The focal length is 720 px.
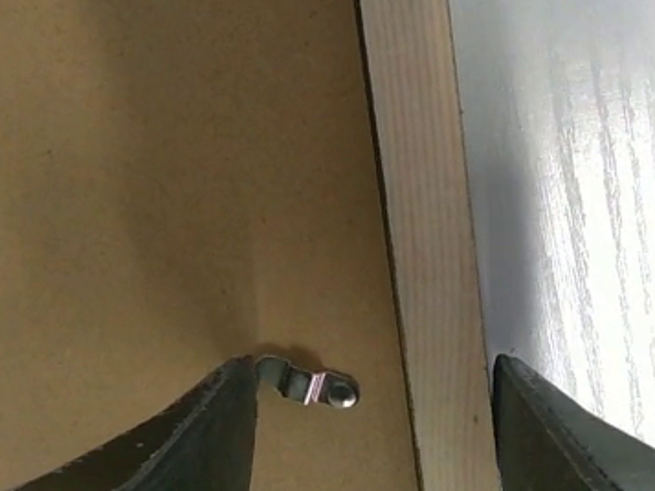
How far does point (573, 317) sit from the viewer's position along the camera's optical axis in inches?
6.30

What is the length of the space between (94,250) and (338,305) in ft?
0.181

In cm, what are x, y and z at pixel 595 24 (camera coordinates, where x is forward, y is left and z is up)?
(15.2, -5.7, 4.7)

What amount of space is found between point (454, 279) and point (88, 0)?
0.093m

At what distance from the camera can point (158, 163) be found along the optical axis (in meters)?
0.158

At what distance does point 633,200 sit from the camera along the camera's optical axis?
0.509 feet

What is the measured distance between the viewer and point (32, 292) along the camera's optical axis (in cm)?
16.6

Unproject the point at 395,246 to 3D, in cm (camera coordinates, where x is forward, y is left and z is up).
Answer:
(13.5, -1.3, 0.0)

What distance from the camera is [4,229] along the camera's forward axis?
0.164 meters

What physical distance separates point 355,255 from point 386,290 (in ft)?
0.034

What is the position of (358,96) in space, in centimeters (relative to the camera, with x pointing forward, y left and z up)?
(15.0, -0.7, 3.1)

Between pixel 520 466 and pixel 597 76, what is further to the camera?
pixel 597 76

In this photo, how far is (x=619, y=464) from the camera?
0.086m

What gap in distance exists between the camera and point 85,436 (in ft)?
0.559

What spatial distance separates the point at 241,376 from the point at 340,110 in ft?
0.190

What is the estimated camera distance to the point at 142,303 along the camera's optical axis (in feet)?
0.537

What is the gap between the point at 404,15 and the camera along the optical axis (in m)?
0.130

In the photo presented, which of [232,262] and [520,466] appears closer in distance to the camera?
[520,466]

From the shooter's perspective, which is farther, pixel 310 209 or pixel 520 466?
pixel 310 209

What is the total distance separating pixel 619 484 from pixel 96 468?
0.064m

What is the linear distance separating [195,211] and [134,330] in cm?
3.1
